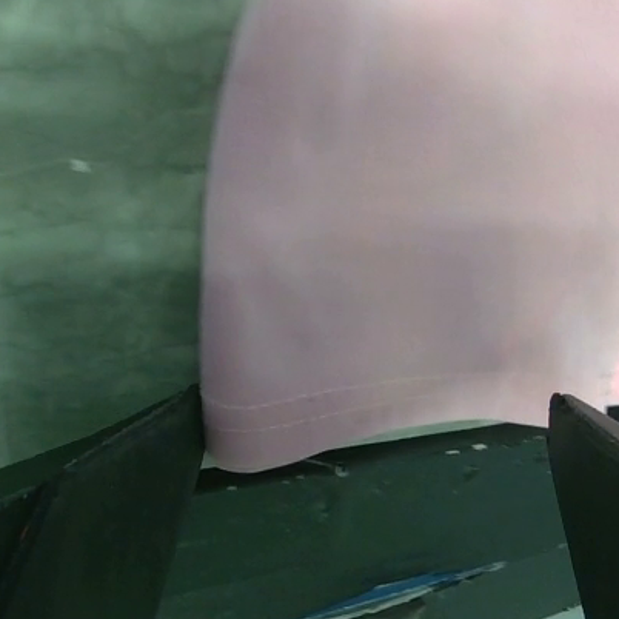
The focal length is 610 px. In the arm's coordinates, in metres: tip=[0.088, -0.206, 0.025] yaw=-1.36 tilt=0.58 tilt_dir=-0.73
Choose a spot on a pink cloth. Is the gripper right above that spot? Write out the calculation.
Pink cloth: at (510, 182)
Where the gripper would land: (341, 361)
Gap right in the picture ≈ 0.049 m
Gap up in the picture ≈ 0.044 m
Picture right, in the arm's axes = (cos(yaw), sin(yaw)) = (cos(-1.36), sin(-1.36)) = (0.209, -0.978)
Picture up, in the arm's axes = (-sin(yaw), cos(yaw)) = (0.978, 0.209)
Move = gap right * picture right + gap up * picture up = 0.049 * (0.209, -0.978) + 0.044 * (0.978, 0.209) = (0.053, -0.039) m
Goal = tip + move = (0.088, -0.206) + (0.053, -0.039) = (0.141, -0.245) m
Length of the move = sqrt(0.053^2 + (-0.039)^2) = 0.066 m
Lined up (within 0.02 m)? 0.066 >= 0.02, so no
